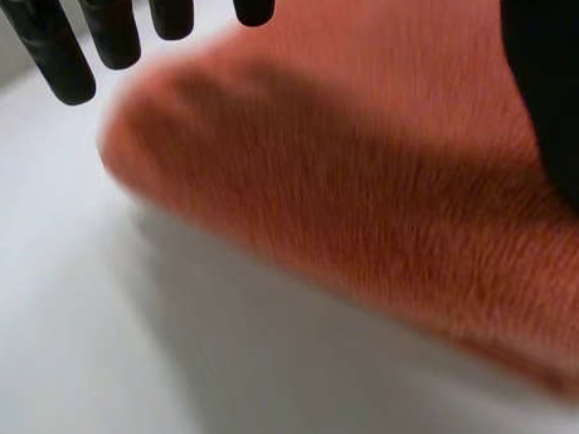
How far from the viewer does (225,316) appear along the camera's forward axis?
21.0cm

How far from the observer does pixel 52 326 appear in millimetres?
224

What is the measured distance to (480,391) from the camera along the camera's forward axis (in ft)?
0.553

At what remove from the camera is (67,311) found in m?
0.229

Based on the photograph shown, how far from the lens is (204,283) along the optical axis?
22.4 centimetres
